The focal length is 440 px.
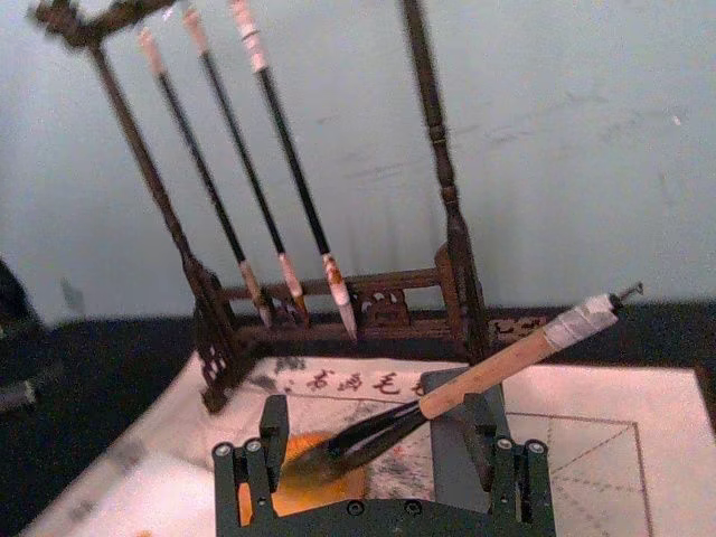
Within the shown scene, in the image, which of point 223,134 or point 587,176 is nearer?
point 587,176

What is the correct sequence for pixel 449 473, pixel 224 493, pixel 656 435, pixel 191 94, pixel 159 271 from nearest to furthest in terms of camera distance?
1. pixel 224 493
2. pixel 449 473
3. pixel 656 435
4. pixel 191 94
5. pixel 159 271

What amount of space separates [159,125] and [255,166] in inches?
5.21

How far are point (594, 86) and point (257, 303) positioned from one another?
319 millimetres

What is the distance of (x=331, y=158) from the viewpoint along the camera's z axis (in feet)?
1.458

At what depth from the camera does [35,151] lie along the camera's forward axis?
62.2 cm

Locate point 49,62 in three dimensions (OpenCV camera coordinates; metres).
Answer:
(-0.369, -0.250, 0.527)

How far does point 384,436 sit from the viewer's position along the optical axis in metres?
0.261

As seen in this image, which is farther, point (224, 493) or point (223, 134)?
point (223, 134)

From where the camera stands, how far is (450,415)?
0.836ft

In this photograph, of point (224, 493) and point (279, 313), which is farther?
point (279, 313)

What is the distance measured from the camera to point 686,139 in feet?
1.053

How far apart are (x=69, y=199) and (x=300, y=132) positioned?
422mm

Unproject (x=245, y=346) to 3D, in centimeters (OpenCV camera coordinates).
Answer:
(-11.1, 7.9, 44.7)

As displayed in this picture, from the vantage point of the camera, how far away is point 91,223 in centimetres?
65.7

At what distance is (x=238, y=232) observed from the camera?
1.786ft

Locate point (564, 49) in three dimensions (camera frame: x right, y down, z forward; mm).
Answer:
(155, -162, 323)

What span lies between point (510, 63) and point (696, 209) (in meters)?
0.185

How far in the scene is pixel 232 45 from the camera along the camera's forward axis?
42.5 centimetres

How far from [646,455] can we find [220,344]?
1.169 ft

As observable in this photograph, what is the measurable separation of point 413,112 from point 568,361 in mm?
246

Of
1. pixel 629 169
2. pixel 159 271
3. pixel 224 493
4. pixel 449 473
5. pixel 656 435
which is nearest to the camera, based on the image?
pixel 224 493

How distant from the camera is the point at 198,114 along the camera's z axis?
48.1 centimetres
